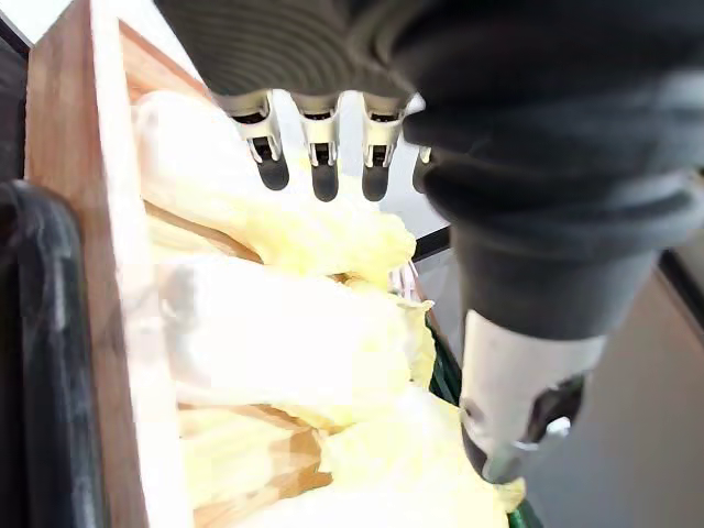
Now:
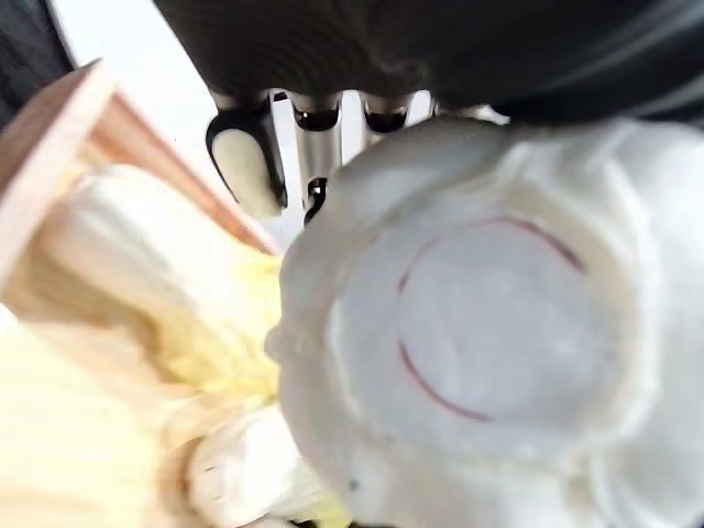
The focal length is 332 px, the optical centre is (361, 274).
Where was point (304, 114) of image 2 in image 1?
on the gripper
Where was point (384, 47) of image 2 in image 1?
on the gripper
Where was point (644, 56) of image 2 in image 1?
on the gripper
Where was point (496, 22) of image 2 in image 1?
on the gripper
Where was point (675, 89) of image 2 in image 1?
on the gripper
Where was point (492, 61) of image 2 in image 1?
on the gripper
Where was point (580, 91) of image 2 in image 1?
on the gripper
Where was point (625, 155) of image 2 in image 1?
out of view
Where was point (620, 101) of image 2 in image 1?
on the gripper
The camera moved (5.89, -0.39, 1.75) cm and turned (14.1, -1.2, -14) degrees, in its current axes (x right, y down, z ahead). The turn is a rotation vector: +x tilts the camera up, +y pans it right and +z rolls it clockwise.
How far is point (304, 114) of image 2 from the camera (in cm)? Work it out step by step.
Match in image 1: it moves with the camera, so can't triangulate
Estimated depth ≈ 11.2 cm
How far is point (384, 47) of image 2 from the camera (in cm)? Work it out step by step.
Match in image 1: it moves with the camera, so can't triangulate
Estimated depth ≈ 5.3 cm
